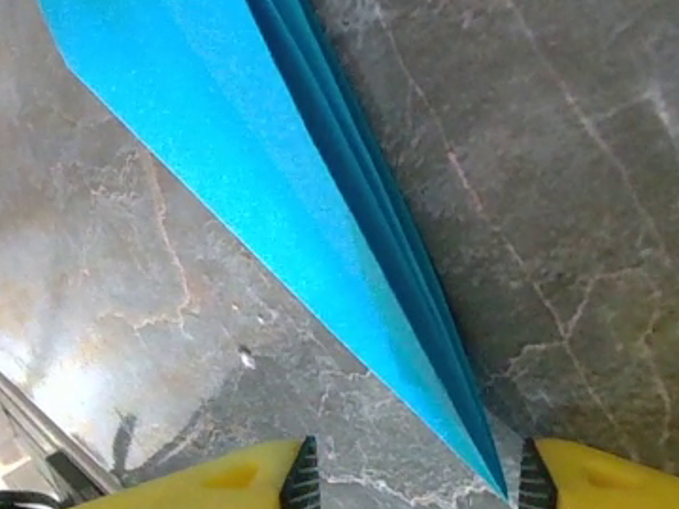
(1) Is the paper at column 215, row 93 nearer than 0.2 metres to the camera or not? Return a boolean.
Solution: True
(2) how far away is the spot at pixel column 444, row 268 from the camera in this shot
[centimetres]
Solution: 9.2 centimetres.
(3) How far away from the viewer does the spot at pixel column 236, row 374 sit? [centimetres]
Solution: 17.0 centimetres.
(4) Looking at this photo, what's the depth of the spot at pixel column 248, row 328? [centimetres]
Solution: 15.3 centimetres.
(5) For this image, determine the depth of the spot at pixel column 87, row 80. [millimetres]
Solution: 163 millimetres.
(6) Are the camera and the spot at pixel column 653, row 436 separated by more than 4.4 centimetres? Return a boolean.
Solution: True
